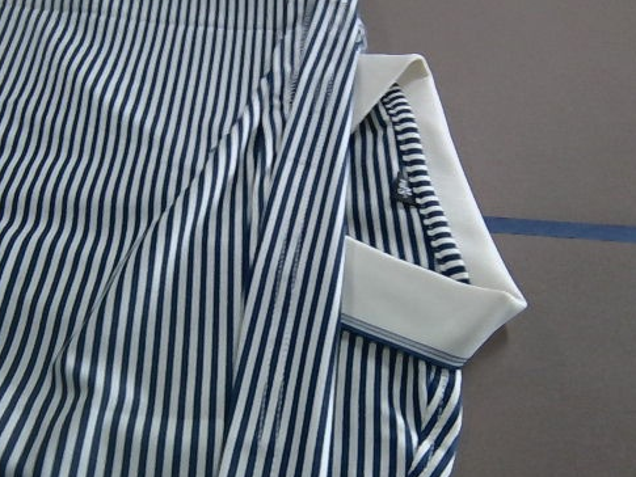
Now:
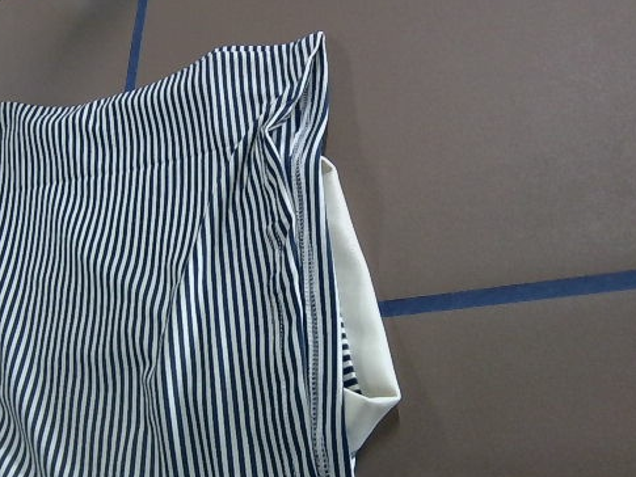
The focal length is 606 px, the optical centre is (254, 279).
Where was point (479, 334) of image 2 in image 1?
[594, 264]
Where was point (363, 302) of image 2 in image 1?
[466, 206]
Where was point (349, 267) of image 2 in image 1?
[447, 172]
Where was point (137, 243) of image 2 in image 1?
[164, 97]
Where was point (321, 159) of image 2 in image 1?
[420, 60]
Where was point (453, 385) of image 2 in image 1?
[569, 309]
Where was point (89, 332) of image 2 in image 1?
[90, 175]
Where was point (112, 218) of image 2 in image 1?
[132, 64]
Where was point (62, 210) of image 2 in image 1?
[60, 40]
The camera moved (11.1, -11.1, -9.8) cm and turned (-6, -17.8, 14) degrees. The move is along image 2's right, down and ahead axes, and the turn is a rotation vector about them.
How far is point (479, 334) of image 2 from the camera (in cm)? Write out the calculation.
Same point in image 1: (594, 264)
Lens distortion: small
Corrected for the turn = (594, 264) rotated by (6, 17.8, -14) degrees = (885, 52)
Parallax in x = 885 − 479 = 406 px
Pixels from centre = 885 − 254 = 631 px
Depth = (focal length × move right − pixels from centre × move ahead) / parallax = (606 × 11.1 − 631 × (-9.8)) / 406 = (6726.6 − (-6183.8)) / 406 = 12910.4 / 406 = 31.8 cm
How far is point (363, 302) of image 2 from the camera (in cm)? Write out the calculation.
Same point in image 1: (466, 206)
Lens distortion: small
Corrected for the turn = (466, 206) rotated by (6, 17.8, -14) degrees = (679, 36)
Parallax in x = 679 − 363 = 316 px
Pixels from centre = 679 − 254 = 425 px
Depth = (focal length × move right − pixels from centre × move ahead) / parallax = (606 × 11.1 − 425 × (-9.8)) / 316 = (6726.6 − (-4165)) / 316 = 10891.6 / 316 = 34.5 cm
